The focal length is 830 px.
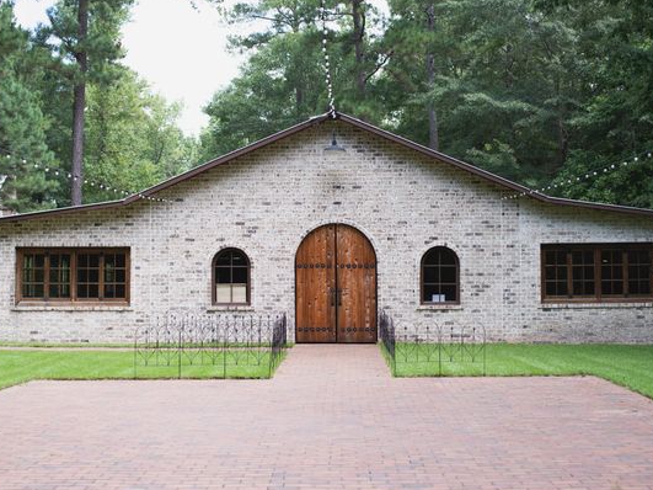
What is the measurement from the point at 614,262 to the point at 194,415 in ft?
39.9

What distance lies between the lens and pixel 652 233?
60.1 ft

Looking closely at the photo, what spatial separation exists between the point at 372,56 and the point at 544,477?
95.1ft

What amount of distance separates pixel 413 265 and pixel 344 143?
313 centimetres

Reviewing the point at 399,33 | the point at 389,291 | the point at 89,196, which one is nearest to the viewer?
the point at 389,291

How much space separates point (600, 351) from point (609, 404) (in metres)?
6.80

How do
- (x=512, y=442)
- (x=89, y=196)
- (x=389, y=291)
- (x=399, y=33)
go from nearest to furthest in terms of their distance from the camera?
(x=512, y=442) → (x=389, y=291) → (x=399, y=33) → (x=89, y=196)

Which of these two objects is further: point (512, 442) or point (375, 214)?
point (375, 214)

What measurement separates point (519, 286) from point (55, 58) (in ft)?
60.2

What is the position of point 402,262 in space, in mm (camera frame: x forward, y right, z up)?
(18415, 1692, -395)

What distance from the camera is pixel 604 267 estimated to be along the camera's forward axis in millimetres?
18632

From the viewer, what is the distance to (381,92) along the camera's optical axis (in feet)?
118

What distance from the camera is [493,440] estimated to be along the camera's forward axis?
8075mm

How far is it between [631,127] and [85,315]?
17671 mm

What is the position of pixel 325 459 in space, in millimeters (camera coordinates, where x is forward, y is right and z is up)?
(7308, -10, -1878)

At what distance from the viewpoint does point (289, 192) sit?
18538 mm

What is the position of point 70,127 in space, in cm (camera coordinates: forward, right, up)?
(4210, -1296, 595)

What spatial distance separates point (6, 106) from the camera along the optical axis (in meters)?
31.7

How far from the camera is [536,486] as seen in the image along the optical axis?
6.33 m

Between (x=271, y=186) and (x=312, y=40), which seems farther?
(x=312, y=40)

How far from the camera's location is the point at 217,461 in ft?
23.9

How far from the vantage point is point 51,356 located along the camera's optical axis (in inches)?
617

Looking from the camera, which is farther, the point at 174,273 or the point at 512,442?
the point at 174,273
